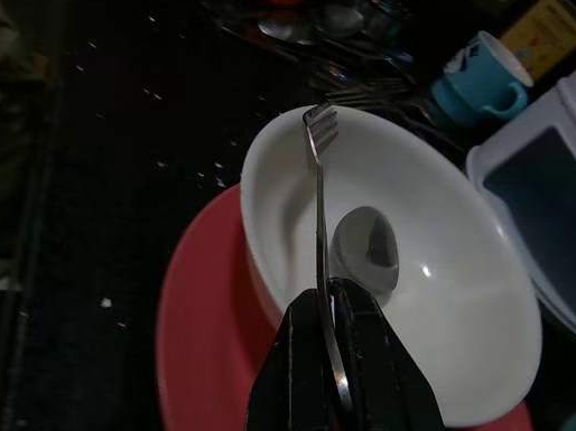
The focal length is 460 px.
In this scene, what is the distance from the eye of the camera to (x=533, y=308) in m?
0.193

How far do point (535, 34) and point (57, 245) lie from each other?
0.525 meters

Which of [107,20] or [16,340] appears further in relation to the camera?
[107,20]

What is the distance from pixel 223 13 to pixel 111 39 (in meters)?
0.112

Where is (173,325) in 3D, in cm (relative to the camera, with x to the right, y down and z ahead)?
(-4.1, 3.9, 16.0)

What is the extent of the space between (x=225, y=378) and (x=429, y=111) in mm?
378

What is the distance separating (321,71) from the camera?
378 mm

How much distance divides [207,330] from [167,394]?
0.029 m

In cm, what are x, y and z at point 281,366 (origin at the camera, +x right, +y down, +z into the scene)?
(-0.1, 2.6, 7.8)

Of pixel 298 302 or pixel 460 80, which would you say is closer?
pixel 298 302

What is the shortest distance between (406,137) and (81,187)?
0.144m

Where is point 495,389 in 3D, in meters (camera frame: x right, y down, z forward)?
(0.078, 0.065, 0.166)

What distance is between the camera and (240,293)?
0.187 meters

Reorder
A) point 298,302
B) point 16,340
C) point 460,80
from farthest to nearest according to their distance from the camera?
point 460,80 → point 16,340 → point 298,302

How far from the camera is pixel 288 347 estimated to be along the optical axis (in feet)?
0.263

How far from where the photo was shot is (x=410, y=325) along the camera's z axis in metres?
0.186

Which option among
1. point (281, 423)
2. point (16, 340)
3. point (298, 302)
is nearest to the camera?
point (281, 423)

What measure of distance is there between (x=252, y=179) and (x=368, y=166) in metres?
0.080

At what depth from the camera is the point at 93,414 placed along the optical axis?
14.0 cm

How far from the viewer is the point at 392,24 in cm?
49.3

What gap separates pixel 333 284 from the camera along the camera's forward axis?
0.098 m

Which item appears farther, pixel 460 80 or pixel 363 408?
pixel 460 80

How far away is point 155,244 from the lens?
0.614 feet
